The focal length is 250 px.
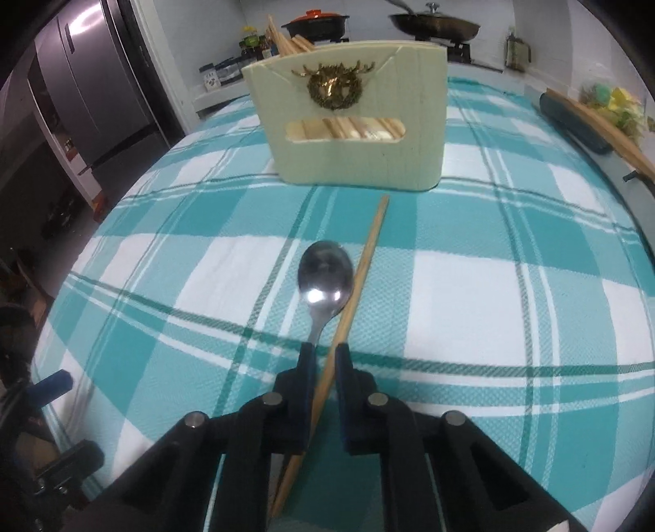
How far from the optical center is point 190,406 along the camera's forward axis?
0.12 meters

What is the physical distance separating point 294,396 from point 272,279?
95mm

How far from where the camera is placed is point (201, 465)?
53 mm

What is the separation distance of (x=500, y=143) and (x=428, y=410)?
32.0 cm

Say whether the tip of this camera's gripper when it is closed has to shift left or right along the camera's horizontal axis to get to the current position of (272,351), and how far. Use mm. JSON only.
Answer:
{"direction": "left", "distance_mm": 30}

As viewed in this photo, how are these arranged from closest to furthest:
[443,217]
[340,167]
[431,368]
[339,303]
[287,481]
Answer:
[287,481] < [431,368] < [339,303] < [443,217] < [340,167]

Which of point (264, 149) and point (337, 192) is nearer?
point (337, 192)

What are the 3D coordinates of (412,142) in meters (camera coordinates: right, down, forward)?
(0.065, -0.103, 0.155)

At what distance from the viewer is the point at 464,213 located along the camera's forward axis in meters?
0.17

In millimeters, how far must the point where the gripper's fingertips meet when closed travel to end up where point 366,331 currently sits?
25

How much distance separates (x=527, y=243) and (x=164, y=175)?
1.634 feet

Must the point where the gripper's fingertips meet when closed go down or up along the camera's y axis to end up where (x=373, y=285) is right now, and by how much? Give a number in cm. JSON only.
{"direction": "up", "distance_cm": 3.5}

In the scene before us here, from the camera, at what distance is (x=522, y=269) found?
0.13 metres

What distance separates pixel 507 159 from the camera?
20.3 cm

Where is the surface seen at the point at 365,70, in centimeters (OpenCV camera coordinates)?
(2.7, -13.7, 11.7)

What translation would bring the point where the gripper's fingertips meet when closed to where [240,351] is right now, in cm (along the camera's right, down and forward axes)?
(-5.0, 0.4, 1.1)

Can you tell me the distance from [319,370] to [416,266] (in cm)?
8.8

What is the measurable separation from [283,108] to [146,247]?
0.20m

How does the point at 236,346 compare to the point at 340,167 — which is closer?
the point at 236,346

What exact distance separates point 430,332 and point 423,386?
31 mm

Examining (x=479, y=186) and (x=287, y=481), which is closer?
(x=287, y=481)

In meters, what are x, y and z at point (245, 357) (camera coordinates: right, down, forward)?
(-0.045, 0.043, 0.138)

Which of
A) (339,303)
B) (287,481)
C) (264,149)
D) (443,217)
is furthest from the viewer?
(264,149)

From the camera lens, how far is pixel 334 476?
9.4 cm

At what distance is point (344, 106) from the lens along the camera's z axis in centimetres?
14.4

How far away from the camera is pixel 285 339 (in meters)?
0.14

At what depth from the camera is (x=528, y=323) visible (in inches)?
4.46
